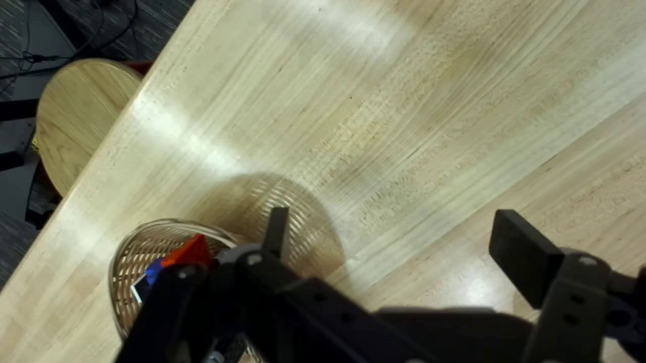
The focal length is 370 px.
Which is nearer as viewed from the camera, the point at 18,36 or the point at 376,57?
the point at 376,57

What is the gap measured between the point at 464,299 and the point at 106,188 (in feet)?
1.010

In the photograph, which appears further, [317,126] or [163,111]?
[163,111]

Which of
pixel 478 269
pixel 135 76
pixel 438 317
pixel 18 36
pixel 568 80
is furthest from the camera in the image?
pixel 18 36

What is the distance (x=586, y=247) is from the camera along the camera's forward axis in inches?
9.19

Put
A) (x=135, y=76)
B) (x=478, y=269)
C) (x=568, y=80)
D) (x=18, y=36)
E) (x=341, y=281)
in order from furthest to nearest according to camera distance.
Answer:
(x=18, y=36), (x=135, y=76), (x=341, y=281), (x=478, y=269), (x=568, y=80)

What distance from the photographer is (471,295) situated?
0.262m

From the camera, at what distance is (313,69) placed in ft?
0.811

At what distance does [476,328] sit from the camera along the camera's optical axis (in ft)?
0.289

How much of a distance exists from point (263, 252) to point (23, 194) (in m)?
1.869

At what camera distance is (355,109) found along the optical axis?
247 millimetres

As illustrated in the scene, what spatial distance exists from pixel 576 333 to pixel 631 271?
0.207 m

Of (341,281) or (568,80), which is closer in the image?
(568,80)

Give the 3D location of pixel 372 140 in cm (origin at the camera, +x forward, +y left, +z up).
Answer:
(24.9, -3.3, 2.8)

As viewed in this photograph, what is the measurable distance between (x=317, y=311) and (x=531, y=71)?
20.1 centimetres

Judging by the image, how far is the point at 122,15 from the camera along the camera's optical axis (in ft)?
4.488

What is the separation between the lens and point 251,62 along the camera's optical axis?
25.7cm

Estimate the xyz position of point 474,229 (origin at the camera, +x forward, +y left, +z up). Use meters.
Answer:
(0.248, -0.101, -0.032)

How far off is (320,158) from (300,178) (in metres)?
0.022

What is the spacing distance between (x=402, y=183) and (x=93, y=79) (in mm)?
664

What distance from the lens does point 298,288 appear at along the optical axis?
3.64 inches

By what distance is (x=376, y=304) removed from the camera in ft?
0.927

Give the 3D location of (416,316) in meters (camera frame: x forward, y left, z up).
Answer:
(0.093, -0.023, -0.034)
